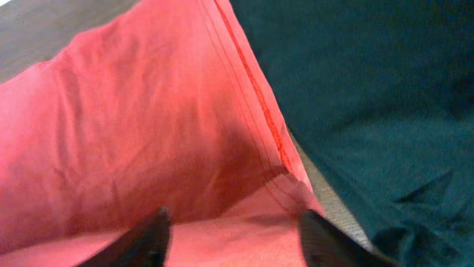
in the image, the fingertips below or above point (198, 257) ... above
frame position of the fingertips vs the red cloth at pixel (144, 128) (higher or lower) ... lower
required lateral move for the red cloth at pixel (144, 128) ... left
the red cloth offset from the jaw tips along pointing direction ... 12 centimetres
